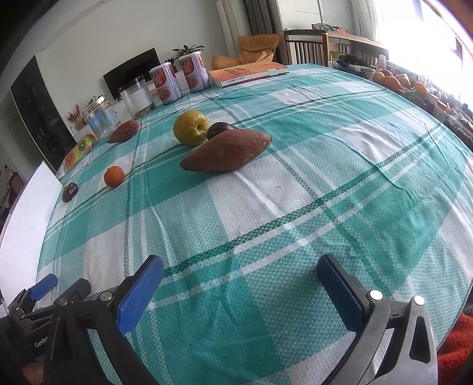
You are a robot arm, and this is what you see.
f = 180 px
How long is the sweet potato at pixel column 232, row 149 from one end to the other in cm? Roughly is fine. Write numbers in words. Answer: eight centimetres
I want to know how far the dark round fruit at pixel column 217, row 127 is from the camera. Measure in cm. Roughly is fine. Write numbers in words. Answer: nineteen centimetres
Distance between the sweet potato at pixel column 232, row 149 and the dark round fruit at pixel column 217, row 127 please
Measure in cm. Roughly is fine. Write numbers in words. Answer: five centimetres
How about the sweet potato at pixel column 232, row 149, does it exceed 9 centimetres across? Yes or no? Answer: no
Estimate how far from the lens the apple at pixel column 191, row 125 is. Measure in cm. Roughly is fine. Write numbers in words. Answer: twenty-one centimetres
